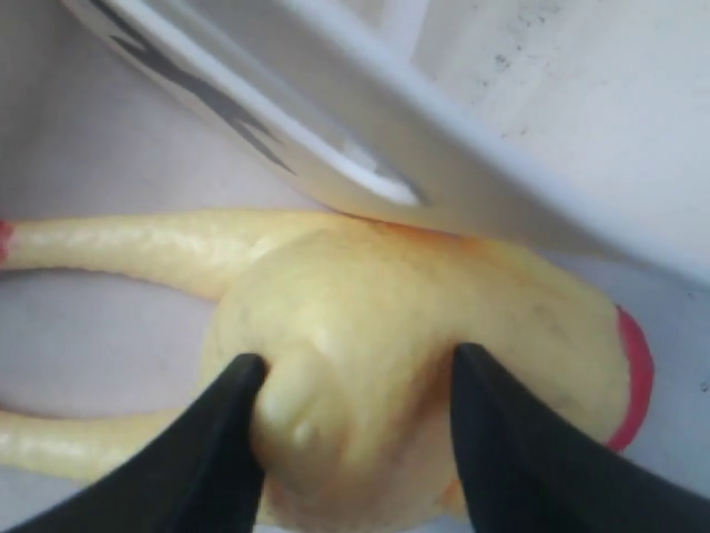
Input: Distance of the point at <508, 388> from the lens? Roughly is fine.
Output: About 96 mm
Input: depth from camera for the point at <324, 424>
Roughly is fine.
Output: About 107 mm
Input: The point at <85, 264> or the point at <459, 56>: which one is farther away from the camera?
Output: The point at <459, 56>
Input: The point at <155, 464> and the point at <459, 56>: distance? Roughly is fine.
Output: About 158 mm
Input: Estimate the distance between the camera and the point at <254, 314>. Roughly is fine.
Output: About 124 mm
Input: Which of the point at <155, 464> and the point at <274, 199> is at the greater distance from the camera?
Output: The point at <274, 199>
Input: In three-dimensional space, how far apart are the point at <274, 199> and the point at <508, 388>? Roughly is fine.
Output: About 105 mm
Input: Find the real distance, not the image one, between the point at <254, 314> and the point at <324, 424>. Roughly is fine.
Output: About 31 mm
